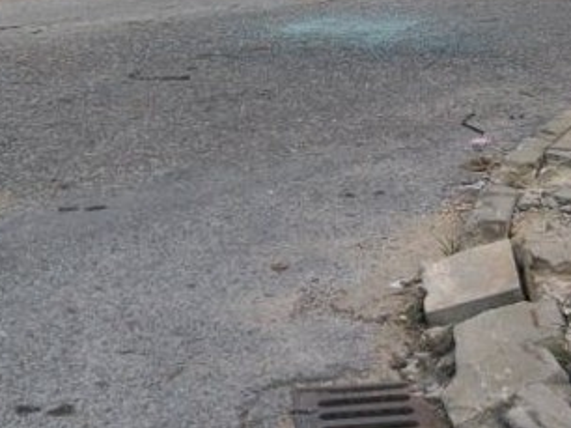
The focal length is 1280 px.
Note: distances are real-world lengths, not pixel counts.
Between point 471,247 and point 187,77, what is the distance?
367cm

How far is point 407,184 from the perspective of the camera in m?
5.95

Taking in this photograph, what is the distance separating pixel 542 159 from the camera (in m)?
5.86

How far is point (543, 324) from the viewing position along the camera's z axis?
158 inches

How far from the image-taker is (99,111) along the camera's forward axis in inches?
293

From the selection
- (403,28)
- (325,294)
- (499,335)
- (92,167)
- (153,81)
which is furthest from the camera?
(403,28)

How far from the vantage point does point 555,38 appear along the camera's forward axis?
898cm

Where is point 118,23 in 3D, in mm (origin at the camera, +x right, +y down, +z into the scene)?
(-1348, -1541, 10373)

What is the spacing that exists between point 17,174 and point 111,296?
1772 millimetres

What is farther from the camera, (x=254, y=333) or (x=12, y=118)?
(x=12, y=118)

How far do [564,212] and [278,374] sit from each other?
62.5 inches

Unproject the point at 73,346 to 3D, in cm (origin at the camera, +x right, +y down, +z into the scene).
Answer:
(-71, 44, 435)

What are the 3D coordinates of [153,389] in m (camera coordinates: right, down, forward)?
(-0.41, 0.55, 4.02)

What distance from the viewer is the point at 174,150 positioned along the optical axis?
260 inches

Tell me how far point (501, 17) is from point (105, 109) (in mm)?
3720

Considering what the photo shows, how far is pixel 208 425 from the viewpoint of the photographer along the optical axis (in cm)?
379

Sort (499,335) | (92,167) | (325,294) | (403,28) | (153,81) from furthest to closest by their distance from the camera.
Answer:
(403,28), (153,81), (92,167), (325,294), (499,335)

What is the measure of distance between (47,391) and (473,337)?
1338mm

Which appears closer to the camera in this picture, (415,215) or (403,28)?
(415,215)

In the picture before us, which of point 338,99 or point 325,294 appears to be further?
point 338,99

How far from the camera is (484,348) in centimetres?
391

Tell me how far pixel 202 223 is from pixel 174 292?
782 mm

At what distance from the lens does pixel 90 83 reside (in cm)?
819
